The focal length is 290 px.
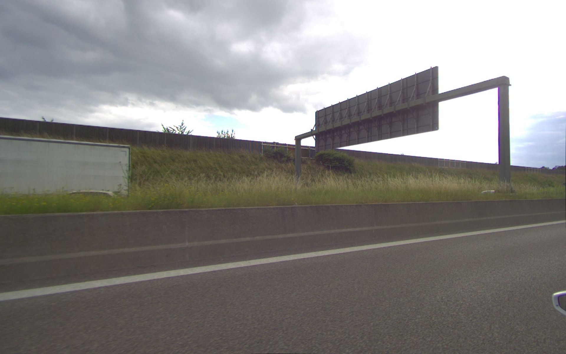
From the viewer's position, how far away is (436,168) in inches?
2321

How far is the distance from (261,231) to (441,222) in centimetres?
643

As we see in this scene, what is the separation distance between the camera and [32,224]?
436 cm

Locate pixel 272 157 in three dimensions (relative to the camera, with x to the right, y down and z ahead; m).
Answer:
(-1.71, -2.92, 40.47)

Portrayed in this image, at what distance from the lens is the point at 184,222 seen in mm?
5473

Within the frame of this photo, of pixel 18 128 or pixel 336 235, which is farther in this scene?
pixel 18 128

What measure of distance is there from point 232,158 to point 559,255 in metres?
33.7

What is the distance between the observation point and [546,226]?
10.3m

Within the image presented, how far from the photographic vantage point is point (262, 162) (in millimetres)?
38584

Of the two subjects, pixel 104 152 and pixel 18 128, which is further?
pixel 18 128

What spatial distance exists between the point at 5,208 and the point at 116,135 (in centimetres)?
3197

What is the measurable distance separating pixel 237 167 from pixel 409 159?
38542 millimetres

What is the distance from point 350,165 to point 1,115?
4158cm

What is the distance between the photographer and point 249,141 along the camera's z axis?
4081cm

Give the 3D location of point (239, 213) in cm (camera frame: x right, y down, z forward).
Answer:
(-95, 68, 605)

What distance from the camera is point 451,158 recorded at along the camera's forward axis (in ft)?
215

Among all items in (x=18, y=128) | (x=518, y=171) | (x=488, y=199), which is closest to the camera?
(x=488, y=199)

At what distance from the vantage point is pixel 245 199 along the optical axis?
662cm

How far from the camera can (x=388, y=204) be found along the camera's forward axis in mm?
8348

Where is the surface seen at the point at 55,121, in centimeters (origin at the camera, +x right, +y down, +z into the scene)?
(-2373, -569, 2999)

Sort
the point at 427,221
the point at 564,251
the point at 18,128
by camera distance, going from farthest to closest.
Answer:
the point at 18,128, the point at 427,221, the point at 564,251

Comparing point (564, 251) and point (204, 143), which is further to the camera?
point (204, 143)

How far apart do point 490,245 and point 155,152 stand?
16.7 metres
